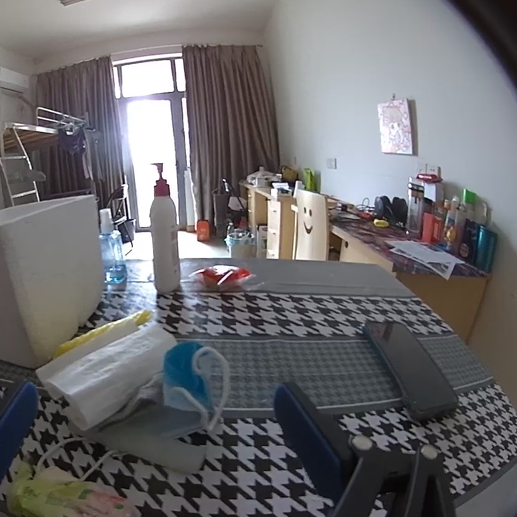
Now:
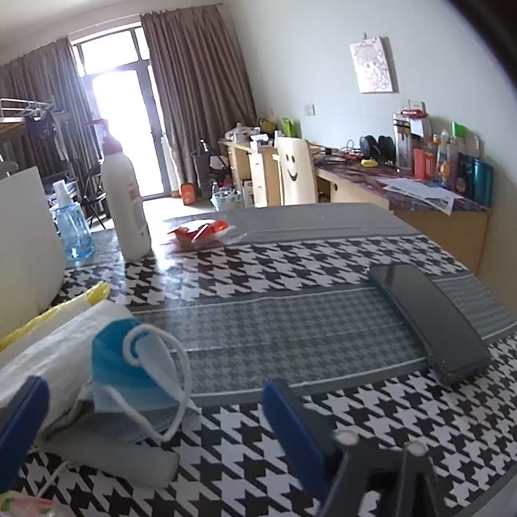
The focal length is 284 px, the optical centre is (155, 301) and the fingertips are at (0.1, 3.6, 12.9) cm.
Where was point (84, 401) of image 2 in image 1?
[144, 400]
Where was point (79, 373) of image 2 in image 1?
[135, 379]
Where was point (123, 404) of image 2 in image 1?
[195, 403]
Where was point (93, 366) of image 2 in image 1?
[164, 373]
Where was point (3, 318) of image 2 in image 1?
[52, 326]
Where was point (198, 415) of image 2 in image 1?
[221, 423]
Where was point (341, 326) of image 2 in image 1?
[335, 368]
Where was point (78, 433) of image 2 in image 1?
[126, 428]
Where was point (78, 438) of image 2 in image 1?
[126, 431]
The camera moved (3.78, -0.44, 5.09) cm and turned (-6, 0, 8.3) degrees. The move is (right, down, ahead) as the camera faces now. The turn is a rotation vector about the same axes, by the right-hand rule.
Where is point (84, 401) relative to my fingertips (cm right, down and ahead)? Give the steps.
In image 1: (144, 400)
Lens distortion: too large to triangulate
Depth: about 14.2 cm
Right of the camera: about -3.8 cm
Down from the camera: about 5.3 cm
Offset = (right, down, depth) - fingertips = (-3.8, 5.3, 14.2) - (0.1, 3.6, 12.9) = (-3.9, 1.7, 1.3) cm
Between the fingers? no
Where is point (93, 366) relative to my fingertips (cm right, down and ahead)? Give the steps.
In image 1: (164, 373)
Lens distortion: small
Without the rotation = (164, 373) rotated by (6, 0, -8.3) degrees = (172, 340)
Shift in x = 172 - 93 = 79 px
Pixels from centre = 172 - 155 = 17 px
Depth = (focal length * move right - pixels from centre * move ahead) / shift = (284 * 3.78 - 17 * 5.09) / 79 = (1073.52 - 86.53) / 79 = 986.99 / 79 = 12.5 cm
Right of the camera: about -2.8 cm
Down from the camera: about 3.0 cm
Offset = (right, down, depth) - fingertips = (-2.8, 3.0, 12.5) - (0.1, 3.6, 12.9) = (-2.9, -0.6, -0.4) cm
Between the fingers? maybe
